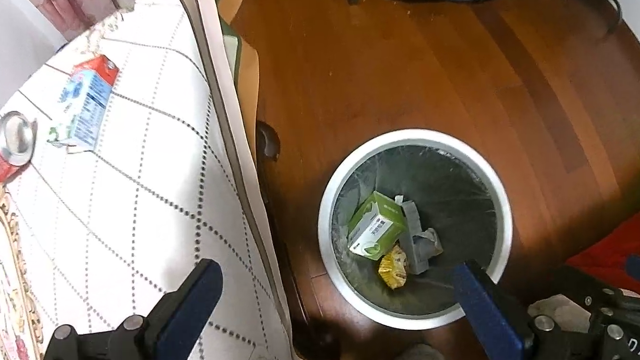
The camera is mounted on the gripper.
Tell me the width of the yellow snack wrapper in the real world. A rough figure will do. Tell me briefly.
Answer: I'd put it at 5 cm.
What distance separates the green box from the camera? A rough figure will do. Tell me briefly.
Answer: It's about 45 cm away.
Report the depth value at the yellow snack wrapper. A rough figure will do. Tell me briefly.
Answer: Close to 46 cm.
